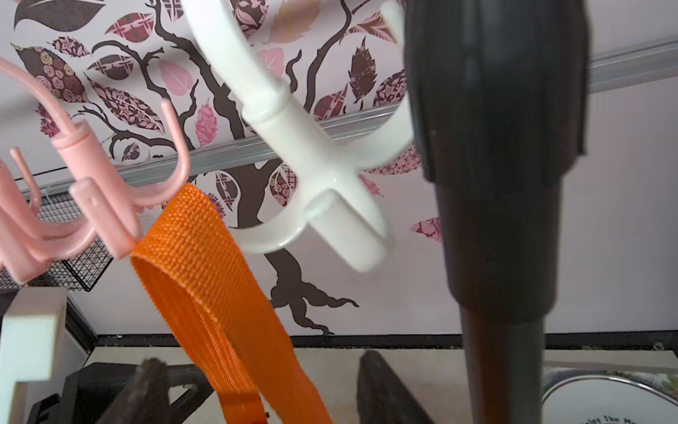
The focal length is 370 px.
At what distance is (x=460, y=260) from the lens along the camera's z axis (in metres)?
0.10

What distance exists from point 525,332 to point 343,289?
0.65 meters

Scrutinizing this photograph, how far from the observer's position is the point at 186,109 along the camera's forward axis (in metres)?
0.53

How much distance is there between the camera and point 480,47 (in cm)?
6.9

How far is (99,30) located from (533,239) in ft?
1.91

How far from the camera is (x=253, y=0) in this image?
435 millimetres

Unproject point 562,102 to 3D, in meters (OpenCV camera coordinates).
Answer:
(0.039, -0.019, 0.075)

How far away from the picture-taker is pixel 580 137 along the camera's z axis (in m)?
0.08

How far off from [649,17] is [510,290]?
0.51m

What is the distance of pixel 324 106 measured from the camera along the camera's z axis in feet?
1.73

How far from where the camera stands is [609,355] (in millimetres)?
688

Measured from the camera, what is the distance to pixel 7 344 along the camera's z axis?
0.14 metres

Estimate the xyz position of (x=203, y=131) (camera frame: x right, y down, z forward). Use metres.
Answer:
(-0.217, -0.121, 0.553)

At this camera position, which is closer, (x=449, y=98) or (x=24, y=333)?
(x=449, y=98)

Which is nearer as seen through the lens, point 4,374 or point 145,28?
point 4,374

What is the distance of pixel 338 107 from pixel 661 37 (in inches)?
14.17

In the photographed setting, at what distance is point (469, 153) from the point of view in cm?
8.1

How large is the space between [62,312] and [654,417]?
2.332 ft

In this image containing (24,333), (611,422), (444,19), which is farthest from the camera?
(611,422)

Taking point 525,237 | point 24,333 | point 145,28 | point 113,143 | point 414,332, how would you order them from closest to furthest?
point 525,237, point 24,333, point 145,28, point 113,143, point 414,332

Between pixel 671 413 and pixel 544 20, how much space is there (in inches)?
27.72

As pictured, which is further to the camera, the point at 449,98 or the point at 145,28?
the point at 145,28

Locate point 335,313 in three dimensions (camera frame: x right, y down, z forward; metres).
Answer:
(-0.015, 0.185, 0.783)
